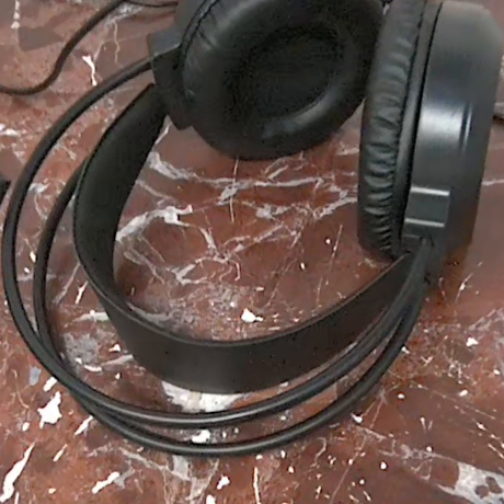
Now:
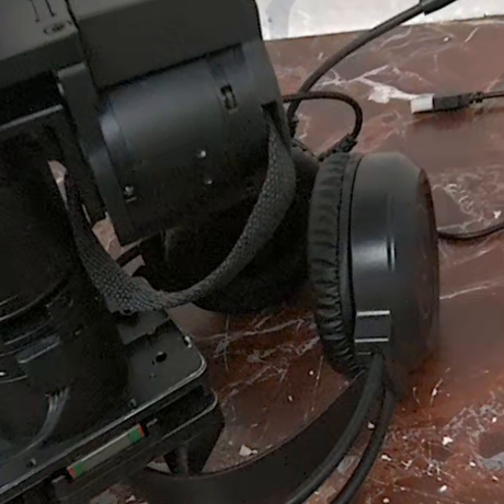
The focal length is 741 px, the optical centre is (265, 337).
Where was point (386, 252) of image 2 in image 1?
[459, 124]
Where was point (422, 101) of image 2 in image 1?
out of view
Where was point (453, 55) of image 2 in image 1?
out of view
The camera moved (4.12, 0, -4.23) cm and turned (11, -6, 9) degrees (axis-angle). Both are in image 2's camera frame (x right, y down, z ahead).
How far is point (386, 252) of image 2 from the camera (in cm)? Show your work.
Match in image 1: (459, 124)
Lens distortion: small, but non-square pixels can throw off triangulation
Depth by eye ≈ 31.6 cm
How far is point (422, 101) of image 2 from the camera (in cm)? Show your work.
Match in image 1: out of view, so can't triangulate
Depth by eye ≈ 53.2 cm
